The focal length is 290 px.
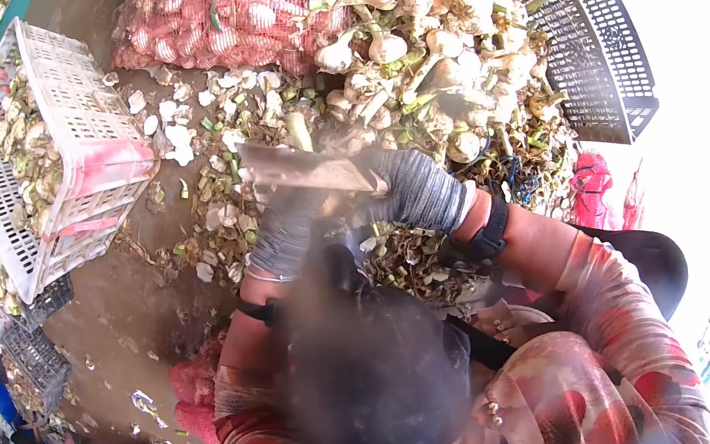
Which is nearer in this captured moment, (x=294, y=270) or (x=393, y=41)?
(x=294, y=270)

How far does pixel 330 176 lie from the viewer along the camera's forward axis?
0.252 m

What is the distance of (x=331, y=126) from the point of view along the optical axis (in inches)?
20.07

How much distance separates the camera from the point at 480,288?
2.199 feet

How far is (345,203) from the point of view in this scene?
35.3 cm

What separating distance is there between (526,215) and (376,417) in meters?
0.245

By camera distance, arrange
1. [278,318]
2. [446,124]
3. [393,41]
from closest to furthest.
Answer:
[278,318] → [393,41] → [446,124]

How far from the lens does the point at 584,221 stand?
627 mm

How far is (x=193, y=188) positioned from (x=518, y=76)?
2.089 feet

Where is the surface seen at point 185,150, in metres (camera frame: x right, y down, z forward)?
(-0.330, -0.141, 0.477)

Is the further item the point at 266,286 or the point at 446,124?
the point at 446,124

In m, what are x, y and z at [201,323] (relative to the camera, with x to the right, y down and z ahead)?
(-0.367, 0.242, 0.587)

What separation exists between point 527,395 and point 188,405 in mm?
609

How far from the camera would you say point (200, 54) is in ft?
1.151

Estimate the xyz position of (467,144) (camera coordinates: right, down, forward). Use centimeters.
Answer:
(20.7, -14.2, 48.7)

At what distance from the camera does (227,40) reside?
0.332 metres

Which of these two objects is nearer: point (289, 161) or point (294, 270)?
point (289, 161)

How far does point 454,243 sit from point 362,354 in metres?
0.184

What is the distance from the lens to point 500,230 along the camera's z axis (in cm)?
27.0

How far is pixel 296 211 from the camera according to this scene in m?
0.303

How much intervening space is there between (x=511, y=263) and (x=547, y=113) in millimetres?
442

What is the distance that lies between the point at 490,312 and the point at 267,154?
0.341 meters

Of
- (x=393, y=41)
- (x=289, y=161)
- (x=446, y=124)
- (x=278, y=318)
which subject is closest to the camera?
(x=289, y=161)
